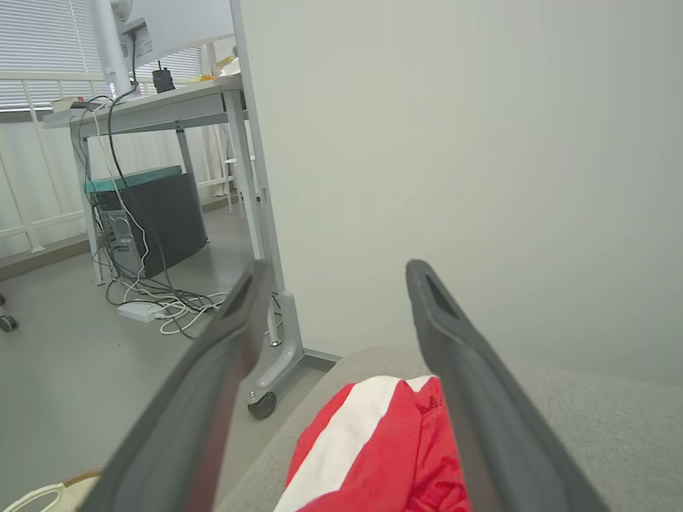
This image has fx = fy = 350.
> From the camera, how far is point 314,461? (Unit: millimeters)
249 millimeters.
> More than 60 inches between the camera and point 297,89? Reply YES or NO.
NO.
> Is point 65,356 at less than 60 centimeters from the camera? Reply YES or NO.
NO.
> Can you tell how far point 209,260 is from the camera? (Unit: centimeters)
196.2 centimeters.
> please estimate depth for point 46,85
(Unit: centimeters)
219.3 centimeters.
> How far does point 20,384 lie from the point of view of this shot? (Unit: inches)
44.8 inches.
